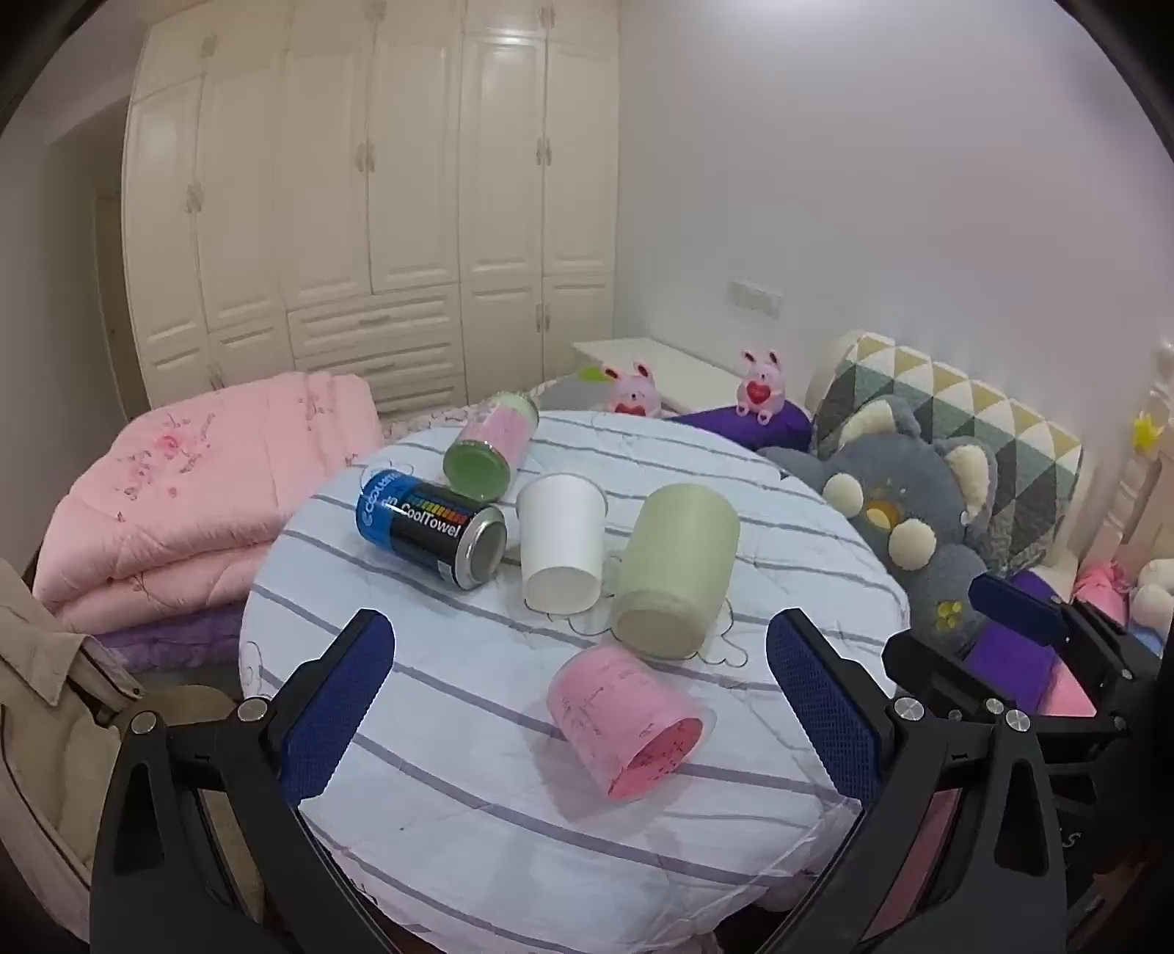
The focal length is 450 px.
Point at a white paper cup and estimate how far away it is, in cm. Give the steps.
Pixel: (560, 508)
Edge pixels: (562, 473), (562, 615)
Size in the image = 615 - 473 = 142 px
Actual size ≈ 10.3 cm
Depth = focal length * actual size / size in the image = 450 * 10.3 / 142 = 32.6 cm
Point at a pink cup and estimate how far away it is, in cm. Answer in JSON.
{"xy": [629, 726], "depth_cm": 17.3}
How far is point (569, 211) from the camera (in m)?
1.867
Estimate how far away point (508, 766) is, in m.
0.205
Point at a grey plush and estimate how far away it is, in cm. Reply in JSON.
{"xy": [907, 475], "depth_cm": 68.0}
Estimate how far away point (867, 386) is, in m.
0.873
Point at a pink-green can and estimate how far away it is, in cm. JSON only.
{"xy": [483, 461], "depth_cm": 40.0}
